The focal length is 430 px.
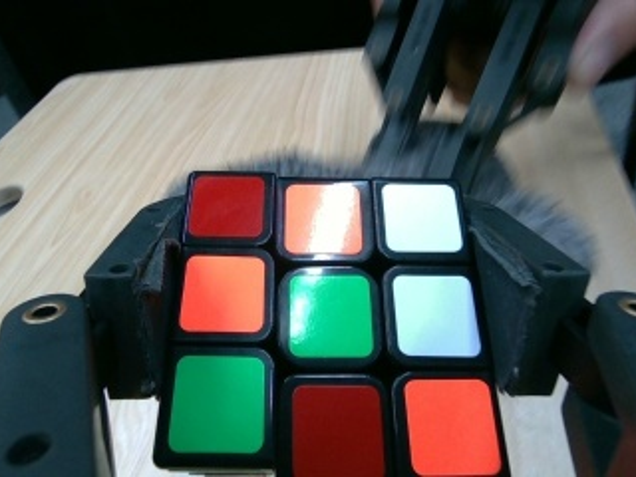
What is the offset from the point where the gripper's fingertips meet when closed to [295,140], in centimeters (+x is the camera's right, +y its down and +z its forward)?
(-2.3, -9.0, 27.5)

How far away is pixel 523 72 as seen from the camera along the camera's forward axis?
14.3 centimetres

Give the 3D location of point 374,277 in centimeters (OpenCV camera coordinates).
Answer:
(1.1, 0.8, 8.6)

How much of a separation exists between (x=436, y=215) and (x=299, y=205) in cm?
2.9

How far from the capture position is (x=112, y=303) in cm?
6.7

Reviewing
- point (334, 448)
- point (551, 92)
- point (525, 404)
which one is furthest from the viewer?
point (525, 404)

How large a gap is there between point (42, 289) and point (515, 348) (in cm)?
33.2

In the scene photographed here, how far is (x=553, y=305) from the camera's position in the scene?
2.79 inches

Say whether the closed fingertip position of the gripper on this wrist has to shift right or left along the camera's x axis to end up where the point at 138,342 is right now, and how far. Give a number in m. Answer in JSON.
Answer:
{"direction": "left", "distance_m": 0.032}

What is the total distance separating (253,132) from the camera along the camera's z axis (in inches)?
15.96

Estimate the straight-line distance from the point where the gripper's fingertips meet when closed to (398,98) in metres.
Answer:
0.072

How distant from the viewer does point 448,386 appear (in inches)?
3.00

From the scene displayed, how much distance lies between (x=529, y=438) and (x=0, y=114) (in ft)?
8.273

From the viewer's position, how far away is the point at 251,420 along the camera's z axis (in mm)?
71

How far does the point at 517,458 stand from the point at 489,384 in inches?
5.92

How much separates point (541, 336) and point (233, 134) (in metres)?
0.374

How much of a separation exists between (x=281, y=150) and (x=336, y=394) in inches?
12.76

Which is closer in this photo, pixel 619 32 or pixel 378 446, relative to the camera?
pixel 378 446

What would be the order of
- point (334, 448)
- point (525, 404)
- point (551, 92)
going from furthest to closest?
point (525, 404)
point (551, 92)
point (334, 448)

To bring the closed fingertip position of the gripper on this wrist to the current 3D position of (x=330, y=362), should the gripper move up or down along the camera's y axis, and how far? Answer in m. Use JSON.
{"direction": "down", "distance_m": 0.020}

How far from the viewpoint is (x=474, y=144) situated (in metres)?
0.146

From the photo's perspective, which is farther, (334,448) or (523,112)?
(523,112)

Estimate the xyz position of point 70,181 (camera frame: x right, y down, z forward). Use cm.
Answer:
(-23.6, -5.4, 39.5)

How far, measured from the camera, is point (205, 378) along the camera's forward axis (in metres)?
0.075

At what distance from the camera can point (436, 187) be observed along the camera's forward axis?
95mm

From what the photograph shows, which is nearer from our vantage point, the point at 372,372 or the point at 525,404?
the point at 372,372

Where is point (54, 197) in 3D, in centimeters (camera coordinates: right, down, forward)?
(-24.4, -3.8, 38.2)
